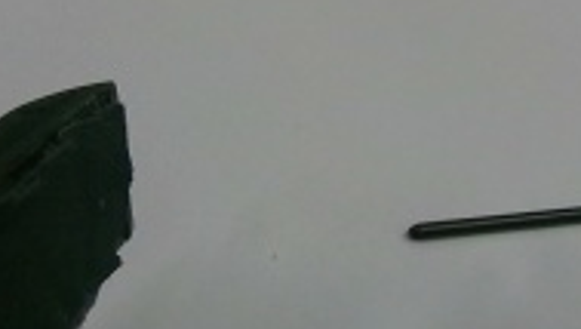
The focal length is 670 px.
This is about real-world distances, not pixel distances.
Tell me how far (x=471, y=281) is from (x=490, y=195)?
0.039 meters

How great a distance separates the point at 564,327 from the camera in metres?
0.209

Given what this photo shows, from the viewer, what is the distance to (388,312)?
0.214 m

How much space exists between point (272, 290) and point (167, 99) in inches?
3.85

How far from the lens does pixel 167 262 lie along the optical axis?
0.226 metres

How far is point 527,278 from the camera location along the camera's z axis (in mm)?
221

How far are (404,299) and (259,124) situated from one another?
92mm

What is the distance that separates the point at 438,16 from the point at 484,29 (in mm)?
24

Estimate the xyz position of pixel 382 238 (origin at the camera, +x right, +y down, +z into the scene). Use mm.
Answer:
(32, 25, 232)

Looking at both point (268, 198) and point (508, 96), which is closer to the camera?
point (268, 198)

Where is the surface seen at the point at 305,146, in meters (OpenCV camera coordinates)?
(0.007, -0.007, 0.261)

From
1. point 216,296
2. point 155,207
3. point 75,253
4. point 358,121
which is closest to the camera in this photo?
point 75,253

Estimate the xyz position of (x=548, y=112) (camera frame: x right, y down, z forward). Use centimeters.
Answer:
(11.2, -2.2, 27.6)

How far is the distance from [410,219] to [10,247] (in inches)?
7.17

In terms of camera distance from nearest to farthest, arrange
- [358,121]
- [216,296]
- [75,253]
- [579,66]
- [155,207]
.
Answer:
[75,253] < [216,296] < [155,207] < [358,121] < [579,66]

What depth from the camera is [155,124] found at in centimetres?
26.8

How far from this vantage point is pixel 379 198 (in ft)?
0.798

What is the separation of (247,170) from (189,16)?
0.329ft

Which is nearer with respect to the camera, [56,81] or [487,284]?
[487,284]

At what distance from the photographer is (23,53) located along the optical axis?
0.295m

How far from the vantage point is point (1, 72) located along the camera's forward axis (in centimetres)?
28.6

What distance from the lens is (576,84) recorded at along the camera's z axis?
289mm
